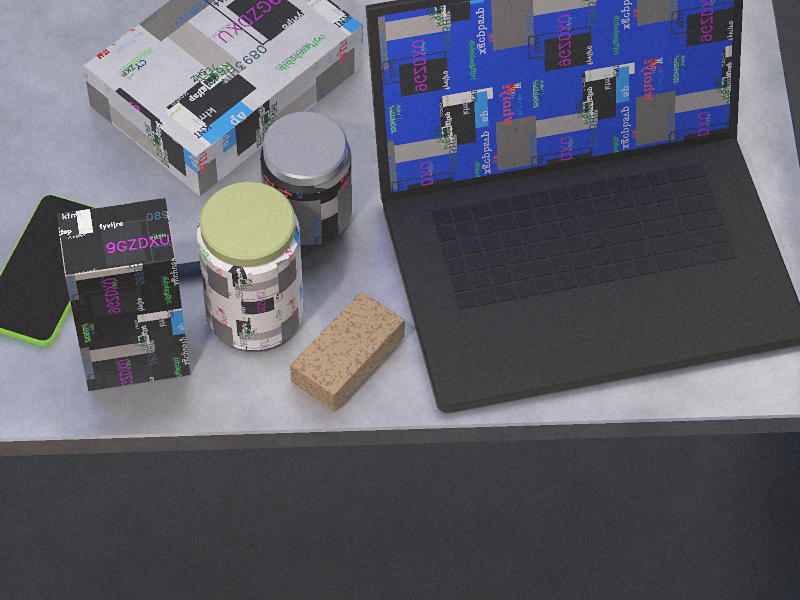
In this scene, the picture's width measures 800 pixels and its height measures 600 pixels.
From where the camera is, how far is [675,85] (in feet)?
7.05

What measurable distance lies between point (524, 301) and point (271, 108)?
0.31 meters

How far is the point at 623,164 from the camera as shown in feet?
7.17

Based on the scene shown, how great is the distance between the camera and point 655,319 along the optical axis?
6.858 feet

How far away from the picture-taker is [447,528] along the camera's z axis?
8.777ft

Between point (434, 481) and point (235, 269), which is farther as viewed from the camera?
point (434, 481)

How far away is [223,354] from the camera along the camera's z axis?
6.824 feet

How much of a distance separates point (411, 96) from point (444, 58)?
0.156 ft

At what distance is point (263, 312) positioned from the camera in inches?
79.76

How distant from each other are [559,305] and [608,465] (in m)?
0.66

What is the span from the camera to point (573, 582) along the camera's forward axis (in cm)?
263.9

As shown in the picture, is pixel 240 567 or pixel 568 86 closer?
pixel 568 86

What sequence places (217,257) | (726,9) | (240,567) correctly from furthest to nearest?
(240,567) → (726,9) → (217,257)

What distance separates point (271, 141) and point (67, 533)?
76.9 centimetres

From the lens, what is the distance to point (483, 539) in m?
2.67

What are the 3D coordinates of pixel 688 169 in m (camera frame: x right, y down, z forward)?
(0.273, -0.123, 2.182)

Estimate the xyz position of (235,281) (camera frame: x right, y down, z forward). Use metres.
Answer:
(-0.141, -0.016, 1.984)
